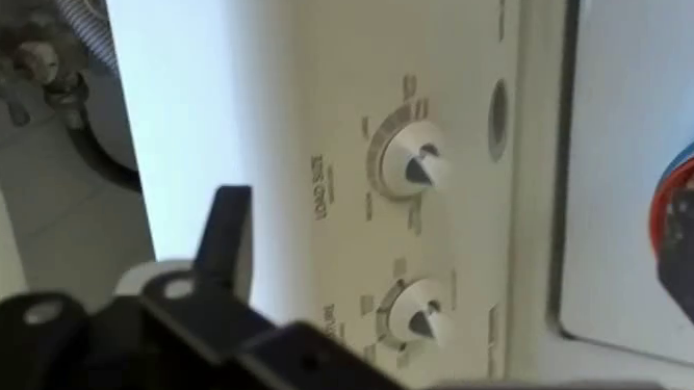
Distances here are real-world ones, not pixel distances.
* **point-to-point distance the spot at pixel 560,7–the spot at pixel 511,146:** 8.5 centimeters
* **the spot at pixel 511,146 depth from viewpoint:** 45.2 centimeters
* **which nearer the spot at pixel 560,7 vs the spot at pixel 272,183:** the spot at pixel 272,183
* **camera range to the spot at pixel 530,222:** 48.7 centimeters
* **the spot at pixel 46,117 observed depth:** 50.7 centimeters
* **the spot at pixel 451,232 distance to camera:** 43.1 centimeters
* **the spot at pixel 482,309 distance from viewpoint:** 48.6 centimeters
